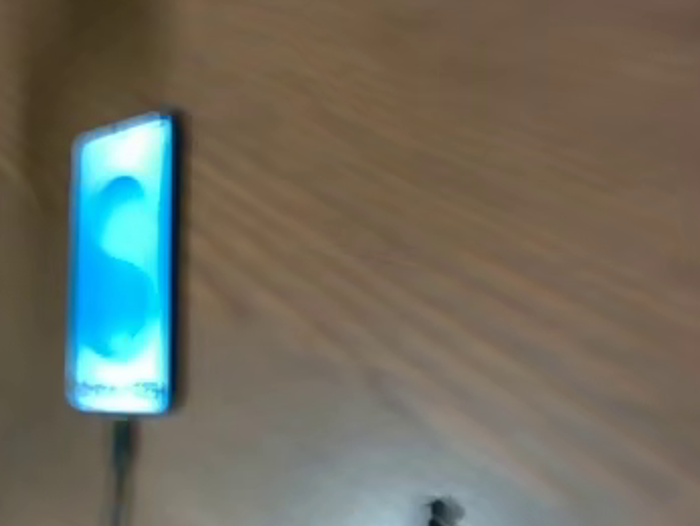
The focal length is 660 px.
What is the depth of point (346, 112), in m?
0.294
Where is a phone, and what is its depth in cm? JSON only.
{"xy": [120, 342], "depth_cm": 34.9}
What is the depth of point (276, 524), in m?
0.303
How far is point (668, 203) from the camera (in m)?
0.226
